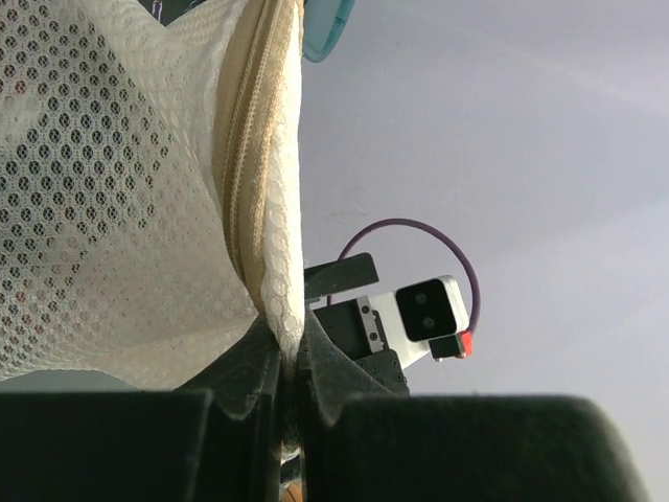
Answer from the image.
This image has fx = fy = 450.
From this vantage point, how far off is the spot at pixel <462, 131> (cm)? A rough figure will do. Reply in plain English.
In this image, the depth of the spot at pixel <462, 131> is roughly 75 centimeters.
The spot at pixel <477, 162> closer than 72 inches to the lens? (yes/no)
yes
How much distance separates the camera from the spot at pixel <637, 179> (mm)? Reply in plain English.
The depth of the spot at pixel <637, 179> is 710 millimeters.
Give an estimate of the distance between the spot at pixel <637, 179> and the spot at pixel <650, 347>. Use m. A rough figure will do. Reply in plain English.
Measured in 3D, the distance from the spot at pixel <637, 179> to the spot at pixel <650, 347> is 0.26 meters.
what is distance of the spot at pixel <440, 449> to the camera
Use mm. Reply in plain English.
In this image, the depth of the spot at pixel <440, 449> is roughly 31 millimeters.
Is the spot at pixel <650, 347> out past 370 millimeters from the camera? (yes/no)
yes
